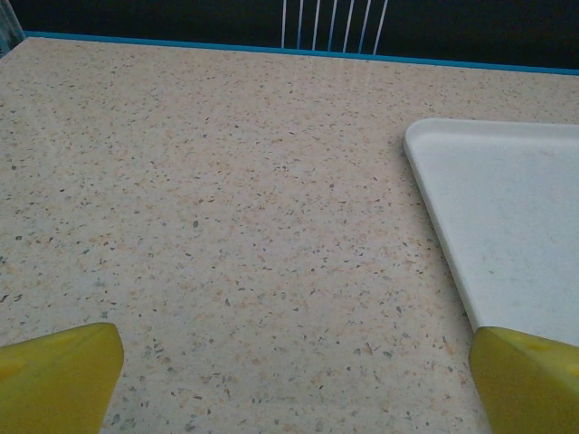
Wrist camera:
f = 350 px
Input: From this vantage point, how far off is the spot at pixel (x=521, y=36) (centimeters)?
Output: 41.0cm.
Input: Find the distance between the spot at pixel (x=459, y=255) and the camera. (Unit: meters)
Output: 0.207m.
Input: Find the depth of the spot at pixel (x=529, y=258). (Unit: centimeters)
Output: 20.9cm.
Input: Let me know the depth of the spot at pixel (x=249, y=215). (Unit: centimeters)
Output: 22.1cm.
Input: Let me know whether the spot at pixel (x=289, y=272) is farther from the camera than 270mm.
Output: No.
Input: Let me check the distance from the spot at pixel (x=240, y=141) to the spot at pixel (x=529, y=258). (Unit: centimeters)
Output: 20.9cm.
